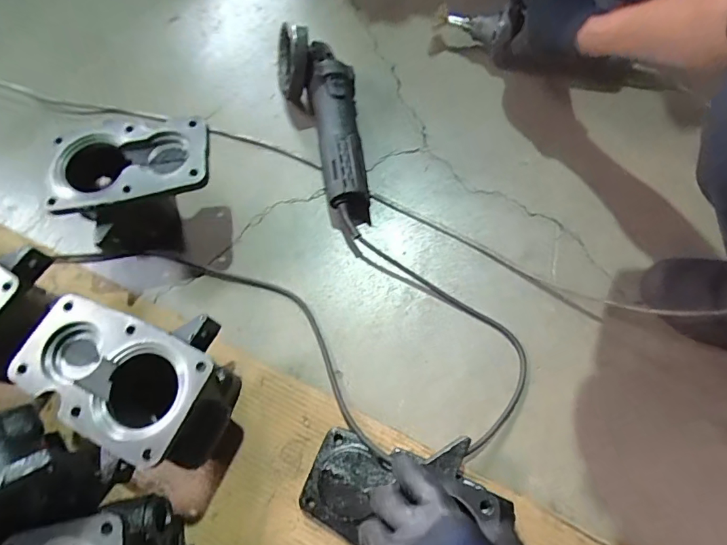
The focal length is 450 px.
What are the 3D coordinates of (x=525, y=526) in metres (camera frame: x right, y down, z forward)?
(0.171, 0.268, 0.477)

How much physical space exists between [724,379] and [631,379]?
0.101 m

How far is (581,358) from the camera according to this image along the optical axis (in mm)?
539

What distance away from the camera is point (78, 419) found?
0.423m

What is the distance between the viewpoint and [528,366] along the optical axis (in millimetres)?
540

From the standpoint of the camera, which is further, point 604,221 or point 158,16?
point 158,16

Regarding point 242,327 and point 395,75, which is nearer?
point 242,327

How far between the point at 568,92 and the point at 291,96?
0.419 meters

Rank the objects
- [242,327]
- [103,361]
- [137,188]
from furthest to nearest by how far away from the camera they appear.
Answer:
1. [242,327]
2. [137,188]
3. [103,361]

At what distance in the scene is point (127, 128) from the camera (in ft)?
1.786

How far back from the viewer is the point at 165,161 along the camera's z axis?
539 mm

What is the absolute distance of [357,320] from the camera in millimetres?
574

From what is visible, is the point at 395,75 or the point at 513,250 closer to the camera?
the point at 513,250

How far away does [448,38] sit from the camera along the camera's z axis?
725 mm

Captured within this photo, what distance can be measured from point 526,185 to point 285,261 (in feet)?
1.153

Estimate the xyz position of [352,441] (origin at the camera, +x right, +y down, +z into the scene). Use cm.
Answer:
(-1.3, 18.8, 50.2)

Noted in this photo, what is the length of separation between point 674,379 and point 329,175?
0.502 m

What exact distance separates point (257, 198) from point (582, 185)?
0.454 meters

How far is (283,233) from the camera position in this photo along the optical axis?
2.029ft

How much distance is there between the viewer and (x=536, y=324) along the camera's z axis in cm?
56.1

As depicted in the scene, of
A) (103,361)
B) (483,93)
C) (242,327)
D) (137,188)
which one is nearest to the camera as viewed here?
(103,361)

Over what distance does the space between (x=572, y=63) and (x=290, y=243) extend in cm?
48.5

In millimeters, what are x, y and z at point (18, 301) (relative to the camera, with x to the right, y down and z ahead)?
(-370, 31, 484)
